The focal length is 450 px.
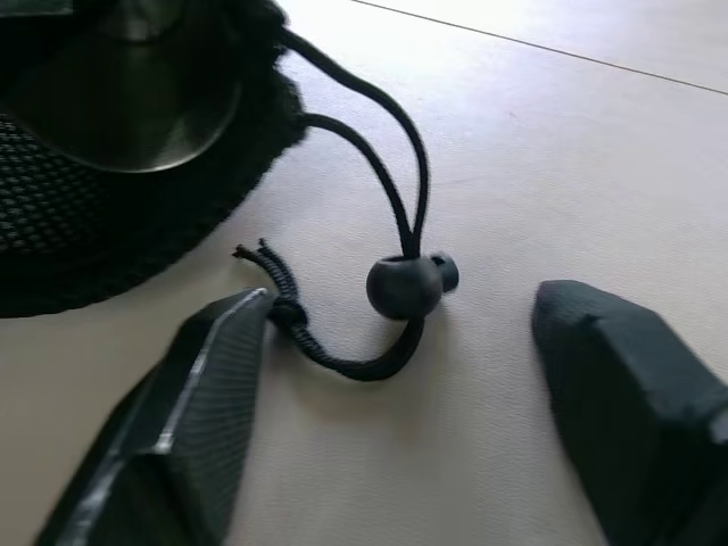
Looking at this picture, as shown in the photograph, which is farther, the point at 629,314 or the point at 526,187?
the point at 526,187

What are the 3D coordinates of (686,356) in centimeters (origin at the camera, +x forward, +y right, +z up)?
(6.2, 4.7, -1.2)

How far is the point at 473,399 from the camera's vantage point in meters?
0.093

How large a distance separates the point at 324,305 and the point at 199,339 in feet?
0.134

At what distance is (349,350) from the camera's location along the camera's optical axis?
9.9 centimetres

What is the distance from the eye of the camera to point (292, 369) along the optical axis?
9.9cm

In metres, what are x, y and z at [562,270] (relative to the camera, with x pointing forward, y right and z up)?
(0.109, 0.051, 0.001)

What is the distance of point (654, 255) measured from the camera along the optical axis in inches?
4.39

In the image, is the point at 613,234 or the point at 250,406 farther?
the point at 613,234

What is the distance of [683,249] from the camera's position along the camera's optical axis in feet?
0.366

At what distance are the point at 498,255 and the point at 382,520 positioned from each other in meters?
0.066

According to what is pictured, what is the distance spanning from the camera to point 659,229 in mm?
116

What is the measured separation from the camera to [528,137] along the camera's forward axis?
138mm

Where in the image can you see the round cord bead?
(403, 284)

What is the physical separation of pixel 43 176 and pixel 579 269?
5.33 inches

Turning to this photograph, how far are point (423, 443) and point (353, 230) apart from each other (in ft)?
0.185

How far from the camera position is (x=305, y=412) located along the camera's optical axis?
0.093 m

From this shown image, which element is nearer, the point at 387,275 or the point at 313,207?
the point at 387,275
